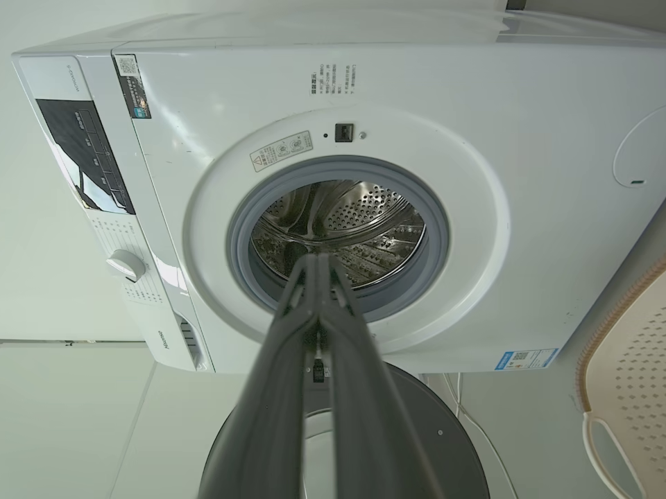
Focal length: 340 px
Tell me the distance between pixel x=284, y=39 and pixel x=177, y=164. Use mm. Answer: 193 mm.
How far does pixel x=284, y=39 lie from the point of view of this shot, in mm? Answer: 353 mm.
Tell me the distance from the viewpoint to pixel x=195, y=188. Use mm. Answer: 438 mm.
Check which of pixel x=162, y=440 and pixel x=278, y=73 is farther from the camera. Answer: Pixel x=162, y=440.
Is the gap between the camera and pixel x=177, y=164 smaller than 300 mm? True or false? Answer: False.
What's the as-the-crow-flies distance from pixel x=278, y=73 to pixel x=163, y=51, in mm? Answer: 119 mm.
